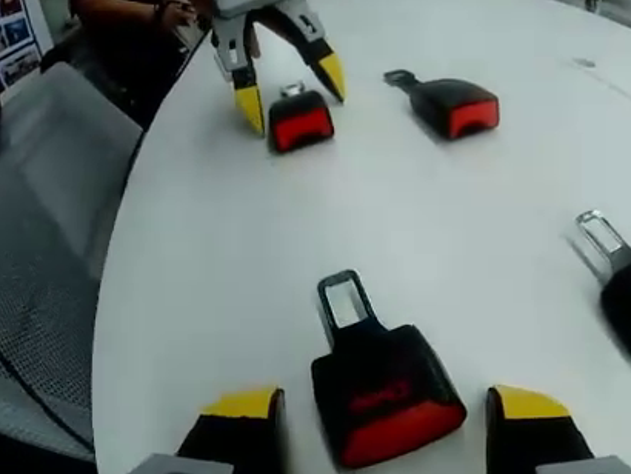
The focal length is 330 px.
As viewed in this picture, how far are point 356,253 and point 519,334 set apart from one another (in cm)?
9.4

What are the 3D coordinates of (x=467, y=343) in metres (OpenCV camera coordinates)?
(0.064, 0.047, 0.124)

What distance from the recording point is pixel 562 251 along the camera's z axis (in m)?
0.14

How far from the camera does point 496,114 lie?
208 millimetres

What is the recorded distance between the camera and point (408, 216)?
184 mm

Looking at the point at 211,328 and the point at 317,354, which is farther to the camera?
the point at 211,328

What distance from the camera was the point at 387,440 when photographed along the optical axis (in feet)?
0.30

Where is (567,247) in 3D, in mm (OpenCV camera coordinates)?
(134, 4, 138)

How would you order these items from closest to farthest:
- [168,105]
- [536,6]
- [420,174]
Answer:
[420,174], [168,105], [536,6]

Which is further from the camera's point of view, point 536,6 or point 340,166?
point 536,6

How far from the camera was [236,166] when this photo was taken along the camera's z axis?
275mm

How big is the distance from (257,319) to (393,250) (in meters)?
0.08

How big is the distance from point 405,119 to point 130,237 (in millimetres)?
260

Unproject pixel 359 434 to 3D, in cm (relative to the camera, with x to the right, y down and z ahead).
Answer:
(1.2, 6.5, 9.2)

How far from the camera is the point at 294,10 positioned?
10.31 inches

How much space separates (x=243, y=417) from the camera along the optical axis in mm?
85

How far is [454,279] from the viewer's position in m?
0.15

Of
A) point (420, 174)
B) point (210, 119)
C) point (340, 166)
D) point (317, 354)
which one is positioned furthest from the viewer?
point (210, 119)

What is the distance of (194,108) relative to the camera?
0.44 m

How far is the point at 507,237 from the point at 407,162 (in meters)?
0.09

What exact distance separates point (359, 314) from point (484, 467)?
8.9 centimetres

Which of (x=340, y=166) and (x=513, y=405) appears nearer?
(x=513, y=405)

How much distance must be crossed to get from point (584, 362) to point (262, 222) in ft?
0.66
